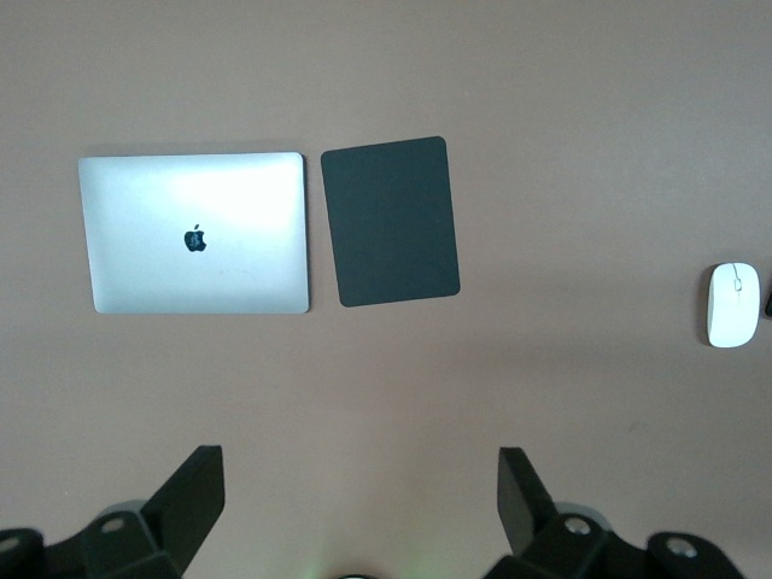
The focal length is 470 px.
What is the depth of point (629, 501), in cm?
66.8
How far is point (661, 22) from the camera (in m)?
0.568
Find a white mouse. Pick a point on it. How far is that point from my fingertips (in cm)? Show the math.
Where the fingertips would meet: pixel (360, 471), depth ≈ 16.4 cm
White mouse: pixel (736, 294), depth ≈ 59.4 cm
Forward = object depth − fingertip depth = 59.4 − 16.4 = 43.0 cm
Right of the fingertips ≈ 45.4 cm
Down from the fingertips ≈ -6.2 cm
Total distance = √(forward² + right² + down²) = √(43.0² + 45.4² + (-6.2)²) = 62.8 cm
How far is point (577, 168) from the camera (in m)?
0.599
